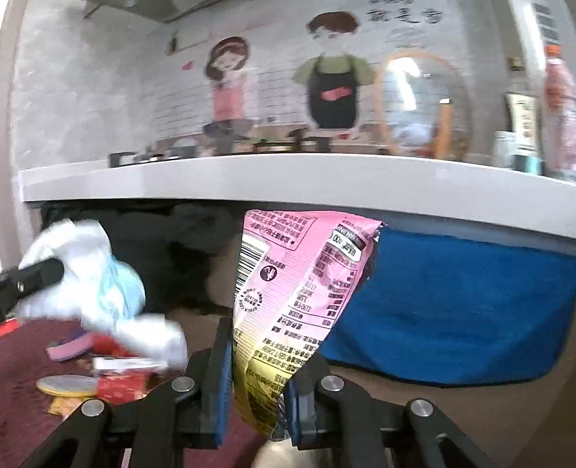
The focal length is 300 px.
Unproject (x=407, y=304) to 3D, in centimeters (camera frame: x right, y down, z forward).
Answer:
(12.9, 7.3, 29.2)

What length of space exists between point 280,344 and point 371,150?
2.680 ft

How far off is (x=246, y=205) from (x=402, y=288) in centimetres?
20.4

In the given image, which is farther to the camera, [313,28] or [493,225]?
[313,28]

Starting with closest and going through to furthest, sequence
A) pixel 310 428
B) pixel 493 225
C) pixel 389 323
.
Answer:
pixel 310 428
pixel 493 225
pixel 389 323

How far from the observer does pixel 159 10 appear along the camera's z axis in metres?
0.842

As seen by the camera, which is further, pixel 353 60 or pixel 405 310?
pixel 353 60

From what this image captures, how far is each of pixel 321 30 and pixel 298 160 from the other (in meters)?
0.752

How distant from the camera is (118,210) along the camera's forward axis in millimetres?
465

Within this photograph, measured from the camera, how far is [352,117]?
81.3cm

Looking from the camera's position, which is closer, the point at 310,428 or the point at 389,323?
the point at 310,428

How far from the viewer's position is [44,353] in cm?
39.6

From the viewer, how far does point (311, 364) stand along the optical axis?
8.9cm

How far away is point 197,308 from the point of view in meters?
0.442

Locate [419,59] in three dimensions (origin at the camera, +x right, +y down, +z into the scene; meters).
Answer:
(0.361, -0.462, 0.633)

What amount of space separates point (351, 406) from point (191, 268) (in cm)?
30.7

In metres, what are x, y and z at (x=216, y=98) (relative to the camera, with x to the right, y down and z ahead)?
(-0.248, -0.497, 0.979)

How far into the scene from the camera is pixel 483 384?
0.266 meters

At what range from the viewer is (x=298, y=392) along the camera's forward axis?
7.6cm

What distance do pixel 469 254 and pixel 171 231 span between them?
335 millimetres

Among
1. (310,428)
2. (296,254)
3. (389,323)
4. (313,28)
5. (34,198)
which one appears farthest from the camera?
(313,28)

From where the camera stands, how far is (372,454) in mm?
49

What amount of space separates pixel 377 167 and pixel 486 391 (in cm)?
30.8
